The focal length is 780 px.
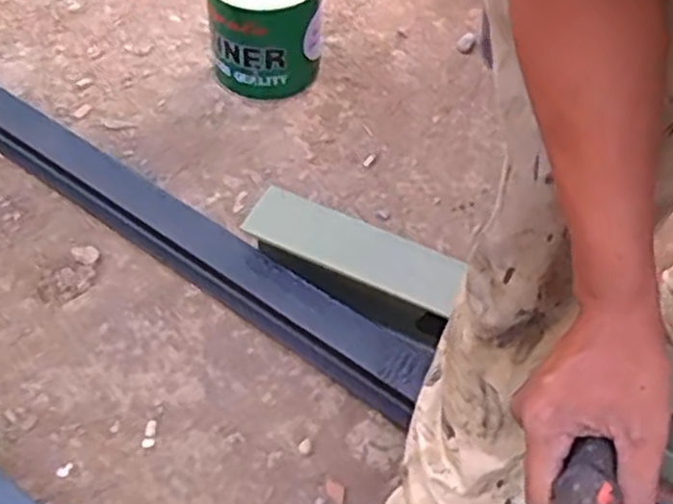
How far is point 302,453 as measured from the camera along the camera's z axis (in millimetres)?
978

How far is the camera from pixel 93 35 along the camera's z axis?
54.30 inches

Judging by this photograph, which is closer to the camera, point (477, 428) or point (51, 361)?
point (477, 428)

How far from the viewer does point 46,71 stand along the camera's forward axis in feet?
4.362

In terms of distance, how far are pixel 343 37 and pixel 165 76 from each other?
32.9 cm

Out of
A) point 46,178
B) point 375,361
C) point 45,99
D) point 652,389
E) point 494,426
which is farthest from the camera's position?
point 45,99

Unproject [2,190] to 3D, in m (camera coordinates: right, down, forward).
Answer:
(-0.496, -0.096, 1.187)

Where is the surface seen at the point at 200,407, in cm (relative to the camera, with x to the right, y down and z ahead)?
(-16.5, 18.7, 100.6)

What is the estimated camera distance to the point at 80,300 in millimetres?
1085

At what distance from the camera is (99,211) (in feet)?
3.665

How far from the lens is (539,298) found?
557 millimetres

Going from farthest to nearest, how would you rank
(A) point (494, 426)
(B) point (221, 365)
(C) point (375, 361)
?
(B) point (221, 365) > (C) point (375, 361) > (A) point (494, 426)

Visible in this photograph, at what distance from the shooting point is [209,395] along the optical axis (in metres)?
1.017

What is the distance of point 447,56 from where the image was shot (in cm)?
137.8

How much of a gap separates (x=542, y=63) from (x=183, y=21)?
3.657ft

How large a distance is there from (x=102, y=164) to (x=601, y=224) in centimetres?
80.3

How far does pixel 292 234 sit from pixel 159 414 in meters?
0.282

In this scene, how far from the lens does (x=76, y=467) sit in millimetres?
972

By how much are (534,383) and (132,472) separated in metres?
0.647

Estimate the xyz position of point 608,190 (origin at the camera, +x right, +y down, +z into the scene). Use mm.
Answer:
(156, -36, 436)

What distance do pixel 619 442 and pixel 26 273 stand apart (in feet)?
2.912

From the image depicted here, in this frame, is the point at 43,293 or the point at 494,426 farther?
the point at 43,293
